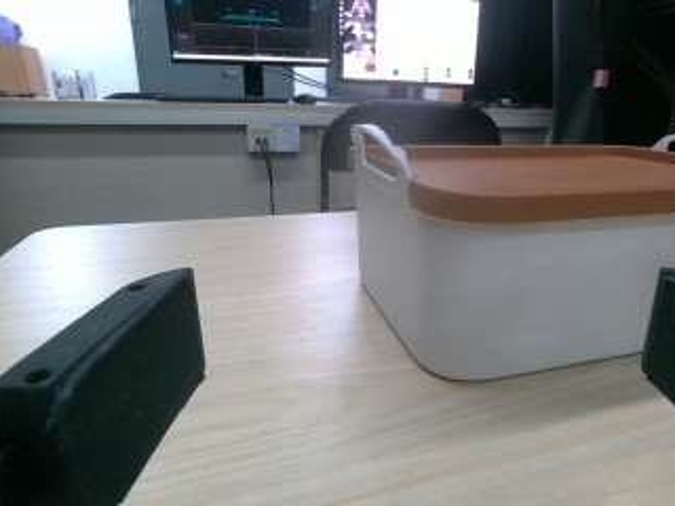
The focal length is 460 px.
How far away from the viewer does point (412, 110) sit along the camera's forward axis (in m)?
1.020

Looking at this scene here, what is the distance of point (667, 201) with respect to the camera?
204mm

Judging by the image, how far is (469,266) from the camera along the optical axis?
0.662 feet

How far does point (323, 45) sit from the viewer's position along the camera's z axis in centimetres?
180.4

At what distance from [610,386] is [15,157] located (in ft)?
5.171

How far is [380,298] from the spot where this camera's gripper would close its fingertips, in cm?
18.5

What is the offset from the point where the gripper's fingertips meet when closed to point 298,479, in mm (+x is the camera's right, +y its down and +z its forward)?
(-34, 78, 62)

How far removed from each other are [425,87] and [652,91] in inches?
32.87

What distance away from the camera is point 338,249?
0.426 m

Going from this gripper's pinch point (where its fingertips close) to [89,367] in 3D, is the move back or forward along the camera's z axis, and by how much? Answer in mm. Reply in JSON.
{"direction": "back", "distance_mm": 48}

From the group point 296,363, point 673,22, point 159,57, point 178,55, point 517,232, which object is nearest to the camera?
point 517,232

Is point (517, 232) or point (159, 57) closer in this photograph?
point (517, 232)

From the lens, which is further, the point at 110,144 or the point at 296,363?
the point at 110,144

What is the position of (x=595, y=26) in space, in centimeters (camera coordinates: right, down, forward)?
(78.9, -69.3, 132.8)

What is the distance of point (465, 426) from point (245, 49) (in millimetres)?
1804

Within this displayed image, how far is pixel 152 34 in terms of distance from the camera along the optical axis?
153.58 inches

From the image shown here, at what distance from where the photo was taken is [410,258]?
227mm

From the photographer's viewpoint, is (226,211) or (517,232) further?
(226,211)

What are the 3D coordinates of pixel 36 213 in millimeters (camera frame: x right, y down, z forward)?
(-880, -114, 1419)

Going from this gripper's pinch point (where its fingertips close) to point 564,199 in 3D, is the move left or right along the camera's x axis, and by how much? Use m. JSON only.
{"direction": "right", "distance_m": 0.079}

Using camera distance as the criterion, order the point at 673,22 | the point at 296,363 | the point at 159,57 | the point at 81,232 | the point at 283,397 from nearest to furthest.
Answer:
the point at 283,397
the point at 296,363
the point at 81,232
the point at 673,22
the point at 159,57

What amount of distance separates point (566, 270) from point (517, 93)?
205.9 cm

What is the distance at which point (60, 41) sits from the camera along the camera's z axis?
3949mm

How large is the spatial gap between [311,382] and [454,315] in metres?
0.080

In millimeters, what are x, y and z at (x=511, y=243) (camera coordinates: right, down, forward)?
(78, -4, 198)

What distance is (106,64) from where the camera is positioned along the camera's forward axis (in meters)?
4.073

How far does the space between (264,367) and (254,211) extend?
4.456ft
